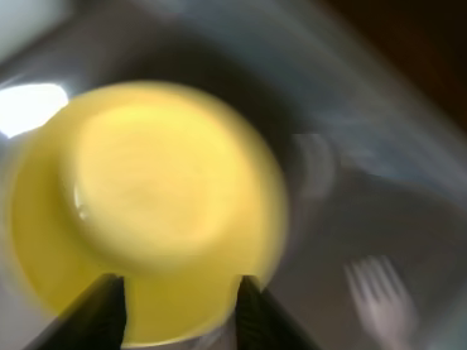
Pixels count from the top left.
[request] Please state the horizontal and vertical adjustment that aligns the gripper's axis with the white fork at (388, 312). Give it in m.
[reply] It's 0.132 metres to the right and 0.122 metres down in the gripper's frame.
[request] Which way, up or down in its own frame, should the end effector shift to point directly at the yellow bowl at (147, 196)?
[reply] Move the gripper down.
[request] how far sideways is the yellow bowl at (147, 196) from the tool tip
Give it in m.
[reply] That's 0.015 metres to the left.
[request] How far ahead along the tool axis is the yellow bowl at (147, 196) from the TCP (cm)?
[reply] About 11.4 centimetres, forward only.
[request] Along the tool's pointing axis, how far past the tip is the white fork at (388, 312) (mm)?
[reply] I'd say 120 millimetres.
